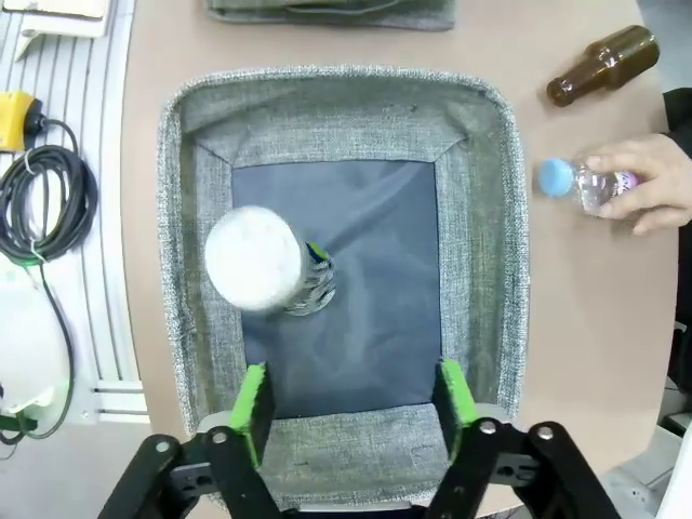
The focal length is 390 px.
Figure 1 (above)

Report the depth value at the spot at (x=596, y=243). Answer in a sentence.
The spot at (x=596, y=243) sits 339 millimetres from the camera.
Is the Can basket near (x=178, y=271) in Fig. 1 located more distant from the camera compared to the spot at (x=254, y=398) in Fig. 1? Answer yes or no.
yes
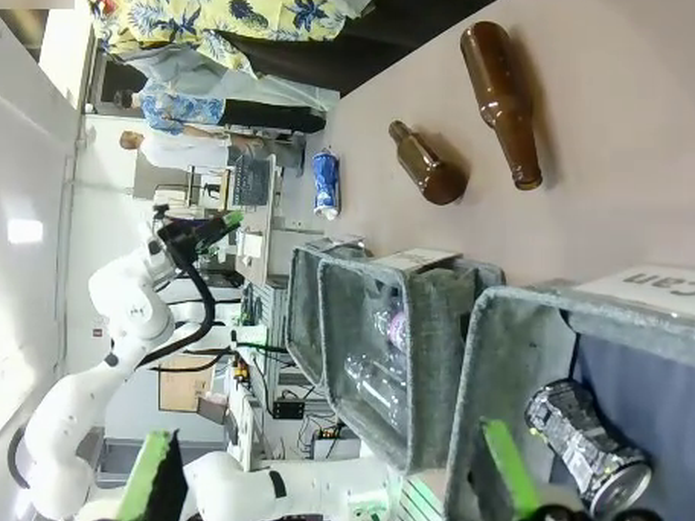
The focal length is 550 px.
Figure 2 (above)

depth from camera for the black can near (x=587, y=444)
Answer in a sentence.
The black can near (x=587, y=444) sits 347 millimetres from the camera.
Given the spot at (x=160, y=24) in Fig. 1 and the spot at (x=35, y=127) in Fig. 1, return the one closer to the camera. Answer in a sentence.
The nearer to the camera, of the spot at (x=160, y=24) in Fig. 1 and the spot at (x=35, y=127) in Fig. 1, is the spot at (x=160, y=24) in Fig. 1.
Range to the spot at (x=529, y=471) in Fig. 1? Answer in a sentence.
In camera coordinates, the spot at (x=529, y=471) in Fig. 1 has a depth of 89 millimetres.
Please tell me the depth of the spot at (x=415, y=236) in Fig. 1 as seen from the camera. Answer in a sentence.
Looking through the camera, the spot at (x=415, y=236) in Fig. 1 is about 303 millimetres away.
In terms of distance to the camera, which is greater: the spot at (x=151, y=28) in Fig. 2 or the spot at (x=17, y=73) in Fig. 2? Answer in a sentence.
In terms of distance to the camera, between the spot at (x=151, y=28) in Fig. 2 and the spot at (x=17, y=73) in Fig. 2 the larger belongs to the spot at (x=17, y=73) in Fig. 2.
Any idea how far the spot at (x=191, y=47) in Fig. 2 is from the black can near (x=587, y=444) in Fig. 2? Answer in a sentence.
From the spot at (x=191, y=47) in Fig. 2 to the black can near (x=587, y=444) in Fig. 2 it is 1228 millimetres.
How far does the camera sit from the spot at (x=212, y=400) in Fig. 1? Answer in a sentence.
The camera sees the spot at (x=212, y=400) in Fig. 1 at a depth of 265 millimetres.
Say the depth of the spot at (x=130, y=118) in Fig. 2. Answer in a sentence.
The scene depth at the spot at (x=130, y=118) in Fig. 2 is 5369 millimetres.
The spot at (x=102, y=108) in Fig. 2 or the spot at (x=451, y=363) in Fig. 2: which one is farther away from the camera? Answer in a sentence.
From the camera's viewpoint, the farther of the spot at (x=102, y=108) in Fig. 2 and the spot at (x=451, y=363) in Fig. 2 is the spot at (x=102, y=108) in Fig. 2.
